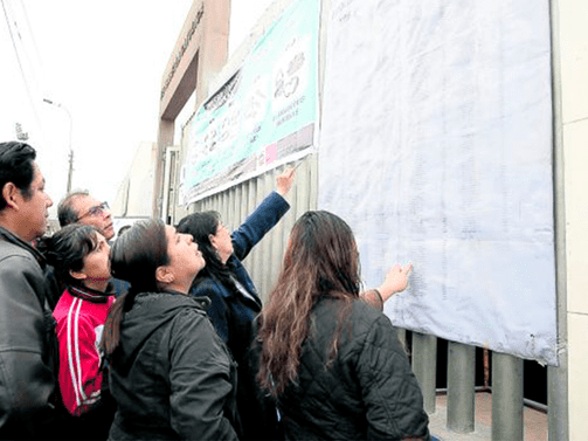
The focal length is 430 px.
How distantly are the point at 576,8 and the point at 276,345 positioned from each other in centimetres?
137

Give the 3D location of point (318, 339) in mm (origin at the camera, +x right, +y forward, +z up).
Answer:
(70, 1255, -344)

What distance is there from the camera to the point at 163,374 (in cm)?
118

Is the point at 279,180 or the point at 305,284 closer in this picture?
the point at 305,284

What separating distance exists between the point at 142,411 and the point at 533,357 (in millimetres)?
1207

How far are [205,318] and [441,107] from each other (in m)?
1.29

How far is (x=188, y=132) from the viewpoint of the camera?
721 cm

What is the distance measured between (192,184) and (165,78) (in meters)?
4.88

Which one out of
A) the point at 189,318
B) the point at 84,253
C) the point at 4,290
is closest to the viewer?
the point at 4,290

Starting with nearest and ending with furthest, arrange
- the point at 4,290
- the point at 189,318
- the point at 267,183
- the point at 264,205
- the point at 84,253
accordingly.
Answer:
the point at 4,290
the point at 189,318
the point at 84,253
the point at 264,205
the point at 267,183

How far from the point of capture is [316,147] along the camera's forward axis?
2833 millimetres

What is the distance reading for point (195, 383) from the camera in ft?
3.65

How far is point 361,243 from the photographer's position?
2.28m

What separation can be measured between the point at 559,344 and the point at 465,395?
54 cm

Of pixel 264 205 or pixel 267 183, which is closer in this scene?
pixel 264 205

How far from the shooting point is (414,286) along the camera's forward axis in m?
1.90

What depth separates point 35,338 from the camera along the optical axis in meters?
1.01

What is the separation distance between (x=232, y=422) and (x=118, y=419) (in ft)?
1.12

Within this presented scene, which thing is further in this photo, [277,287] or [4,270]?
[277,287]

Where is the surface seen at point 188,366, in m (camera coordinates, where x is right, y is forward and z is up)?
(-0.28, 1.14, -0.39)

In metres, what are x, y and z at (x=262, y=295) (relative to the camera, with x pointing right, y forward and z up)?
(-0.28, 3.80, -0.66)

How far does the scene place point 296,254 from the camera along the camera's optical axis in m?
1.41

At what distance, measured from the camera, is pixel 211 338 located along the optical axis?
121cm
